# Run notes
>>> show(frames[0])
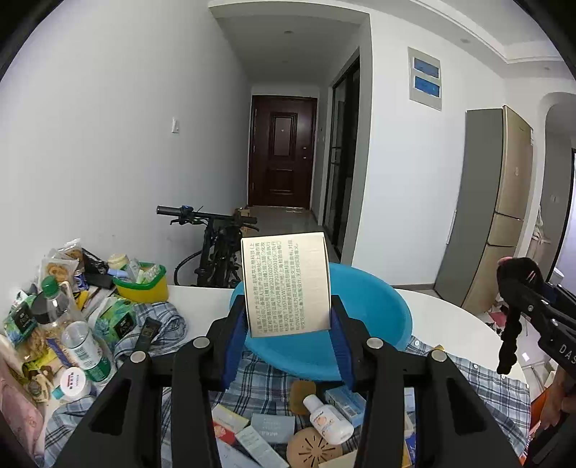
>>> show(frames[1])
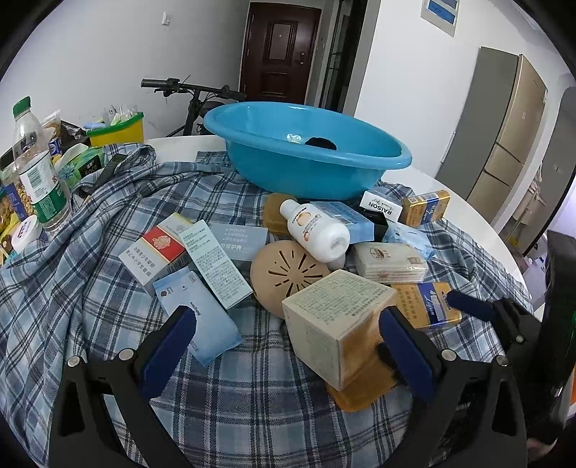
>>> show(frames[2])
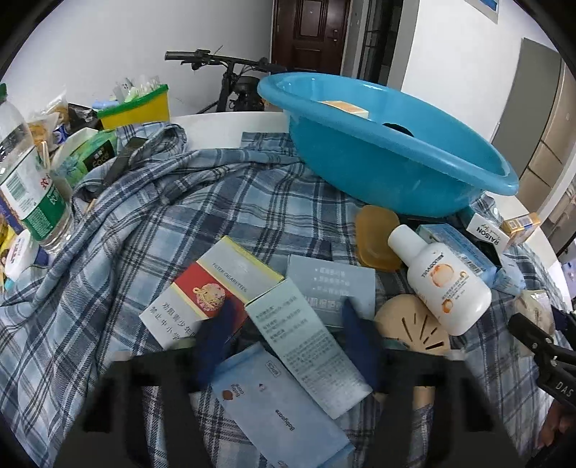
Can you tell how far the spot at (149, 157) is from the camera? 9.5 inches
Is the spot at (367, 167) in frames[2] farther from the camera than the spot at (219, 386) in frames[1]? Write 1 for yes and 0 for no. 1
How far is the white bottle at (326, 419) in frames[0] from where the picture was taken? 8.4 inches
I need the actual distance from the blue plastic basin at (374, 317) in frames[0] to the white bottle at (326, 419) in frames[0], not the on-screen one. 11.1 inches
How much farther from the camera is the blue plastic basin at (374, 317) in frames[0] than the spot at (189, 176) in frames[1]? 5.7 inches
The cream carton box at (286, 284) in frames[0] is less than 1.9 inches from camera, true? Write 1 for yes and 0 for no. 0
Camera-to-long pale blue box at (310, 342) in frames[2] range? 3.9 inches
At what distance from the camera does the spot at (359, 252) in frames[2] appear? 7.0 inches
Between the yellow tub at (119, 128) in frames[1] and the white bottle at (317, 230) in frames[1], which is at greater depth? The yellow tub
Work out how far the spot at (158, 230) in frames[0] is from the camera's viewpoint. 42.6 inches
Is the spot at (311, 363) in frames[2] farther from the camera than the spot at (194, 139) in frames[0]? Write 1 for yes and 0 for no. 0
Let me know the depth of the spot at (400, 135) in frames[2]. 4.5 inches
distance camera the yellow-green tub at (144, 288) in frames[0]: 16.4 inches
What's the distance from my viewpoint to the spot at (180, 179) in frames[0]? 51.2 inches
